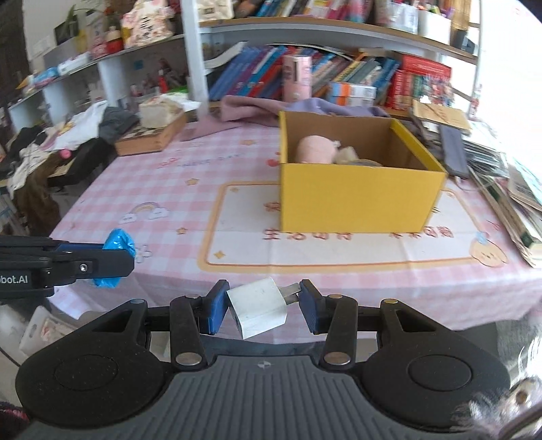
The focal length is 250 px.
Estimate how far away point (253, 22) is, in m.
0.571
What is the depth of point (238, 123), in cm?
70.2
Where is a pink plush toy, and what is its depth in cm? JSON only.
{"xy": [314, 149], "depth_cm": 43.5}
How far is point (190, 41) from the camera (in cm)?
58.8
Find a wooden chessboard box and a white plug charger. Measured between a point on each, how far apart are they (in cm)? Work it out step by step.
Wooden chessboard box: pixel (148, 138), depth ≈ 59.8 cm
White plug charger: pixel (256, 306), depth ≈ 12.4 cm
Offset in the image plane ≈ 40.4 cm
Depth offset = 59.8 − 12.4 = 47.4 cm
Total distance = √(offset in the image plane² + depth offset²) = √(40.4² + 47.4²) = 62.3 cm
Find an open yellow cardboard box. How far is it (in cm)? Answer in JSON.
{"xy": [352, 200], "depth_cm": 33.1}
